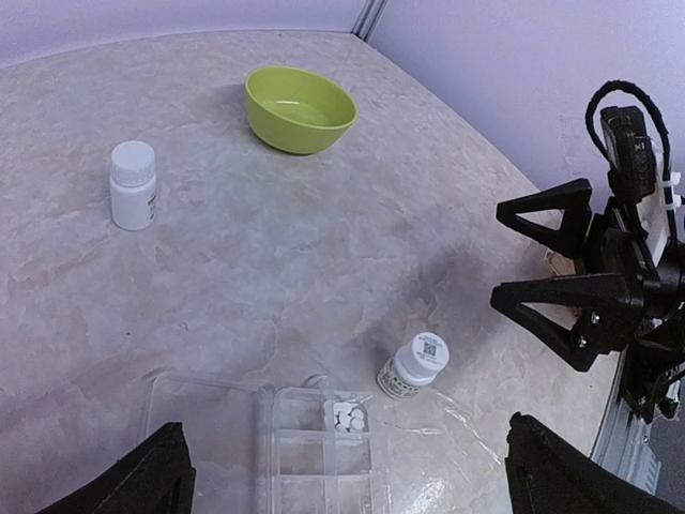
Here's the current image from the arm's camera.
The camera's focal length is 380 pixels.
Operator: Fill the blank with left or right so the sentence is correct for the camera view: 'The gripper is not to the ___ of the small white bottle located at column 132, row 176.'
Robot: left
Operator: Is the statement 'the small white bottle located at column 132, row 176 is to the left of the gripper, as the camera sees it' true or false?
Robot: true
